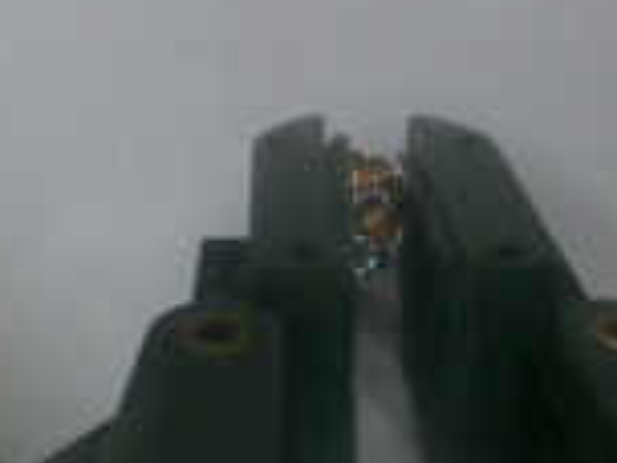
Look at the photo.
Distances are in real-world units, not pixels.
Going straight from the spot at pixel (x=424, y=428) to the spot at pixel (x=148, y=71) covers 2.9 inches.
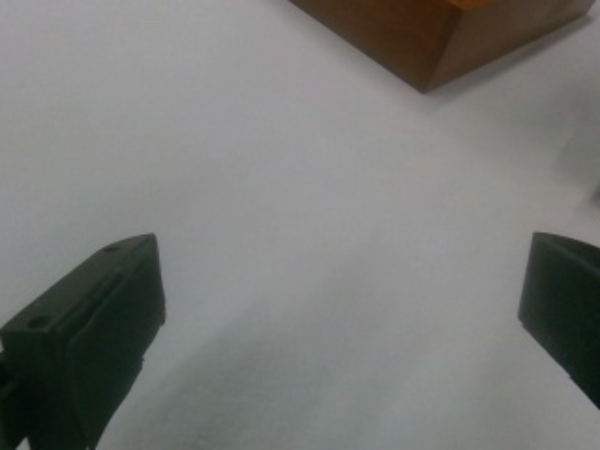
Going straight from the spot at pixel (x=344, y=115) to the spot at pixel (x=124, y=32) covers 5.3 inches.
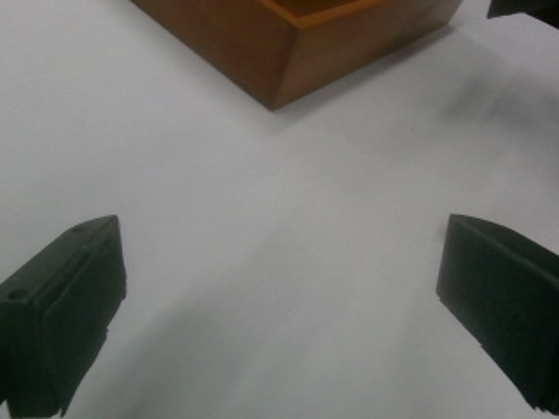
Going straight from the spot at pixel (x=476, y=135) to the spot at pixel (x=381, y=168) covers 3.7 inches.
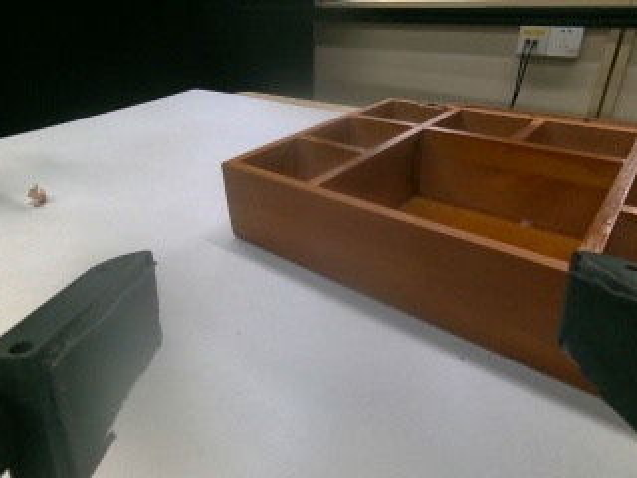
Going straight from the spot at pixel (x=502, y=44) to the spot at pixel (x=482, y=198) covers 49.2 inches.
